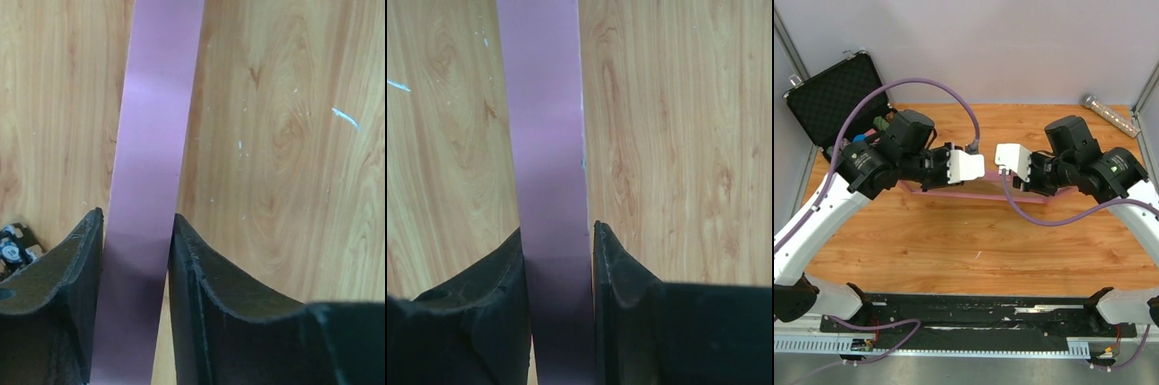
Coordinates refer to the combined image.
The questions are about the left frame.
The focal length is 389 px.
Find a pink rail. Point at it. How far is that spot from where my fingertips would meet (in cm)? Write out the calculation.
Where the fingertips would meet: pixel (135, 218), depth ≈ 14.9 cm
Pink rail: pixel (159, 89), depth ≈ 12.0 cm
Ahead = object depth − fingertip depth = 12.0 − 14.9 = -2.9 cm
Right of the fingertips ≈ 0.8 cm
Down from the fingertips ≈ -4.3 cm
Total distance = √(ahead² + right² + down²) = √((-2.9)² + 0.8² + (-4.3)²) = 5.2 cm
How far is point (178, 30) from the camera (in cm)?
11.8
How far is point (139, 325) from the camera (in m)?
0.12
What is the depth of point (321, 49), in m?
0.38
